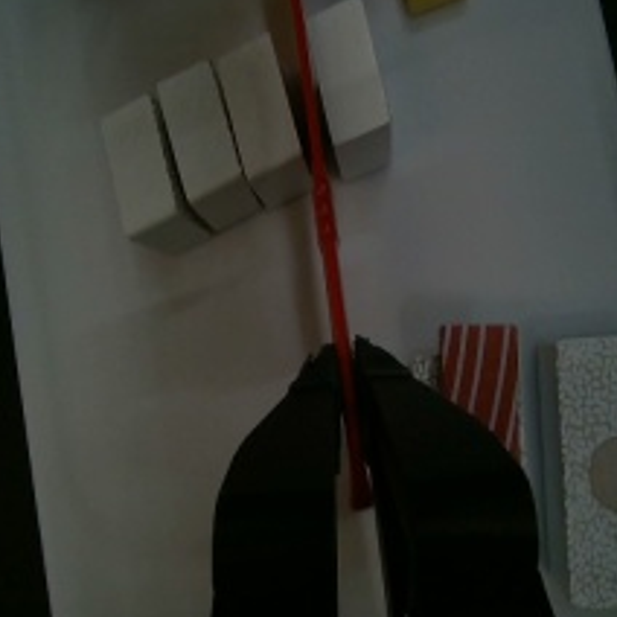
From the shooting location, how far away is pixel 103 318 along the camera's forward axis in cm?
20.7

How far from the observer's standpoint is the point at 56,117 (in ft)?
0.721

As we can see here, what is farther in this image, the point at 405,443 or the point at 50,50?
the point at 50,50

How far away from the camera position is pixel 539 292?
0.176 meters

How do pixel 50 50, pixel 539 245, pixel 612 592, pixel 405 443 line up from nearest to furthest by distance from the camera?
pixel 405 443 → pixel 612 592 → pixel 539 245 → pixel 50 50

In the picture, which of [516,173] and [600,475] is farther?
[516,173]

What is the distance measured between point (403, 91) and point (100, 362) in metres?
0.159

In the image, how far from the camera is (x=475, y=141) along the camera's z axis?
185 mm

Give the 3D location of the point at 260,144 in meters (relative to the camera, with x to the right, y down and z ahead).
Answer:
(-0.016, -0.042, 0.156)

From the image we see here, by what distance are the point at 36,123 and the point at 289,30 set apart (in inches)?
4.94

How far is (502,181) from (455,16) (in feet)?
0.188

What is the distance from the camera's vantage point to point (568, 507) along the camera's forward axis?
5.92 inches

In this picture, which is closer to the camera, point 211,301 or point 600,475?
point 600,475

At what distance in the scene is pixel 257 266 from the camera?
196 mm

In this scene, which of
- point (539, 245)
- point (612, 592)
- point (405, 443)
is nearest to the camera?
point (405, 443)

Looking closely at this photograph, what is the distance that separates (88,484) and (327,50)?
16.6 cm

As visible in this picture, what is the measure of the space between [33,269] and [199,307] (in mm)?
82

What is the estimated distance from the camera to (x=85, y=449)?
0.667ft

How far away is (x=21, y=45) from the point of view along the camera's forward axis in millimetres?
226

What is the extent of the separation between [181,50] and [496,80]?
0.139 meters

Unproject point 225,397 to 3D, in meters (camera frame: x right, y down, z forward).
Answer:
(-0.035, 0.028, 0.194)

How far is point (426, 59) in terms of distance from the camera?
0.191m

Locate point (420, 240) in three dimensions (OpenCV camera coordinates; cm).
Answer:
(4.6, -2.1, 18.6)
